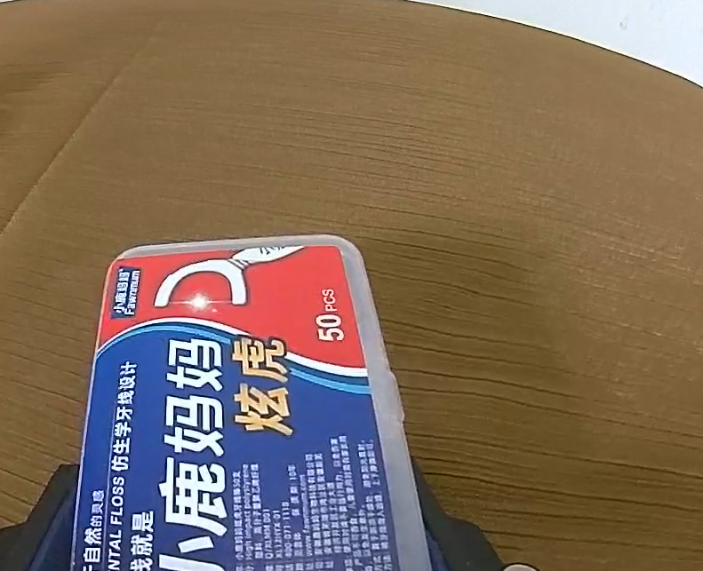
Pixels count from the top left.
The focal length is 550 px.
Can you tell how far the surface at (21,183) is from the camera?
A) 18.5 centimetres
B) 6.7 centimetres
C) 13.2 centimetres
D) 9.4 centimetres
A
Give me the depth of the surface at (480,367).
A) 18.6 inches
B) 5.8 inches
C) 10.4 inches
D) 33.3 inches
B
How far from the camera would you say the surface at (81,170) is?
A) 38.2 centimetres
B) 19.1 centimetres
B
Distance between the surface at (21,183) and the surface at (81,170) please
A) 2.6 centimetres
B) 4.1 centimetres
A
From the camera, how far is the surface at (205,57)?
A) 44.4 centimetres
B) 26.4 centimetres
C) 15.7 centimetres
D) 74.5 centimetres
B
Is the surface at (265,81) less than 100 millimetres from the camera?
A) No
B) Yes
A
